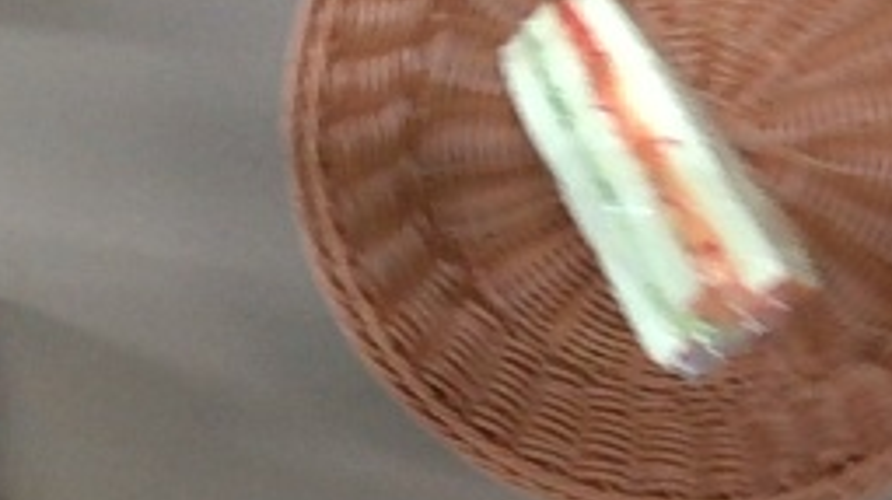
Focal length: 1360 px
The sandwich — how wide is it in reality in mm? Tell me briefly. Something like 54 mm.
